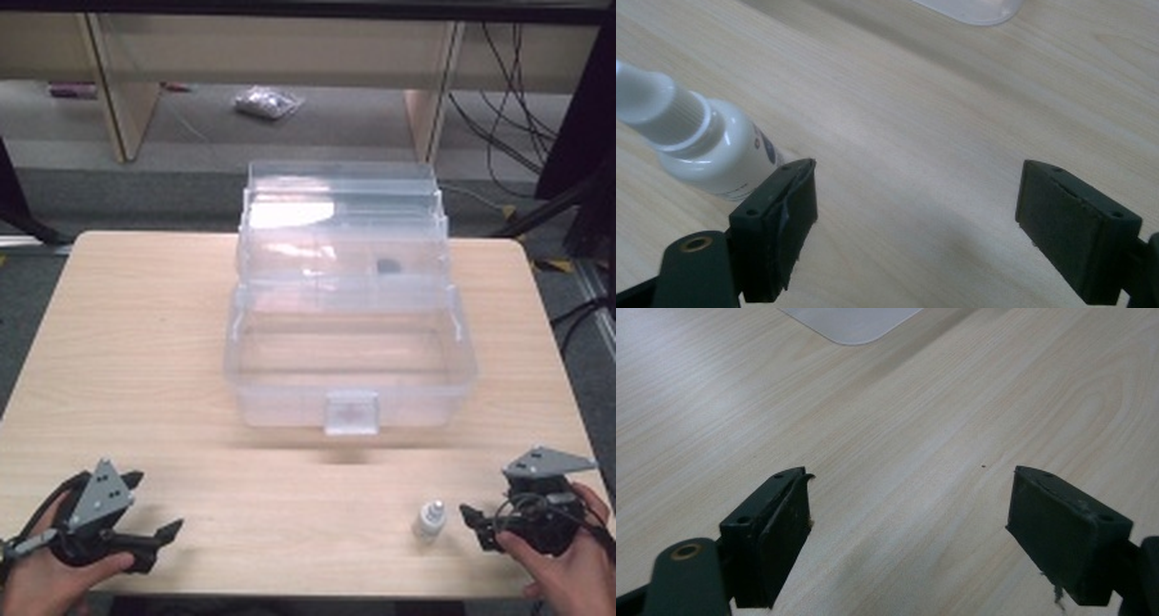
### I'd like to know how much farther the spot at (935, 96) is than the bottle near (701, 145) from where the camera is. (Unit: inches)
2.9 in.

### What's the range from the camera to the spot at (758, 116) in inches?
6.1 in.

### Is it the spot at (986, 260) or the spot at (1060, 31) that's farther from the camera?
The spot at (1060, 31).

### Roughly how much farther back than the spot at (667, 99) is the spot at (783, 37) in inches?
4.0 in.

